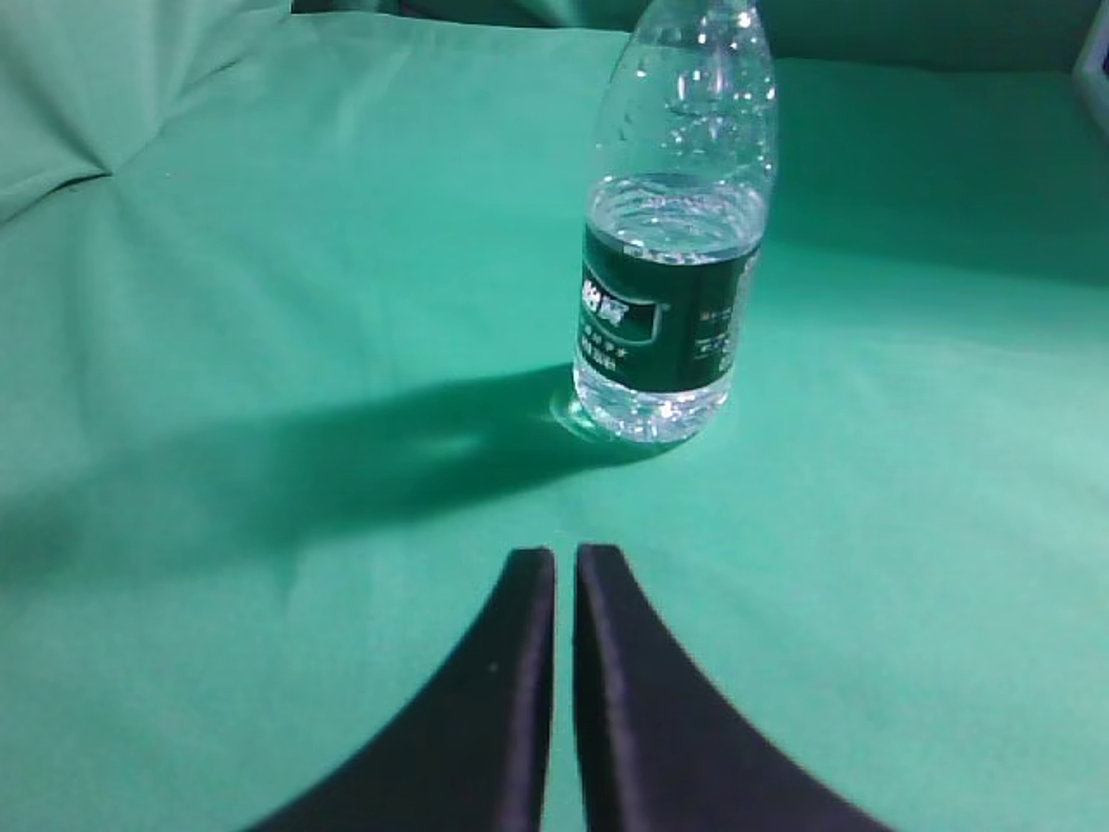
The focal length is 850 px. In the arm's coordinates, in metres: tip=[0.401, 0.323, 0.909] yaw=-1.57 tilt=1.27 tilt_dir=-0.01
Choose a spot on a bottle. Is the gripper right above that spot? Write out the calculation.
Bottle: pixel (687, 122)
Where the gripper would land: below the picture
Offset right in the picture ≈ 0.033 m
Offset up in the picture ≈ 0.165 m
Picture right, in the arm's axes = (cos(yaw), sin(yaw)) = (cos(-1.57), sin(-1.57)) = (0.001, -1.000)
Picture up, in the arm's axes = (-sin(yaw), cos(yaw)) = (1.000, 0.001)
Move = offset right × picture right + offset up × picture up = 0.033 × (0.001, -1.000) + 0.165 × (1.000, 0.001) = (0.165, -0.033) m
Target = tip + move = (0.401, 0.323) + (0.165, -0.033) = (0.566, 0.290) m
Distance to move = √(0.165² + (-0.033)²) = 0.168 m
Lined up (within 0.02 m)? 0.168 ≥ 0.02, so no
